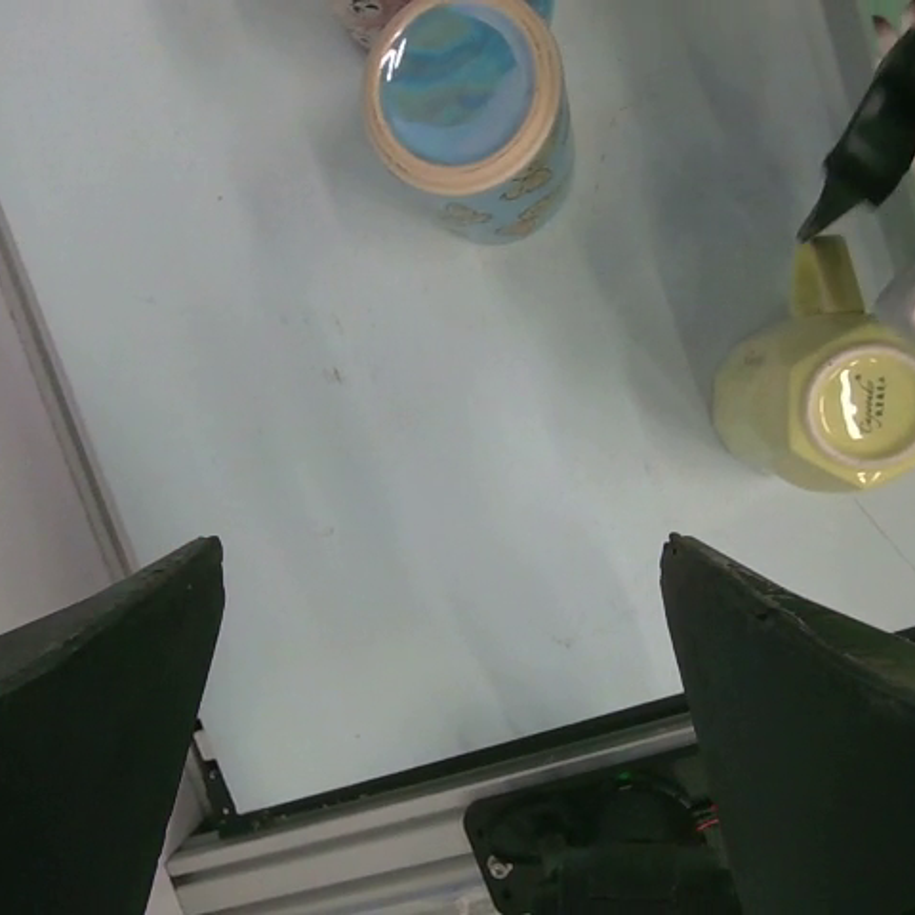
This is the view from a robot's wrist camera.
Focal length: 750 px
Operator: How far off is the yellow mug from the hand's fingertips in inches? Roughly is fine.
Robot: around 8 inches
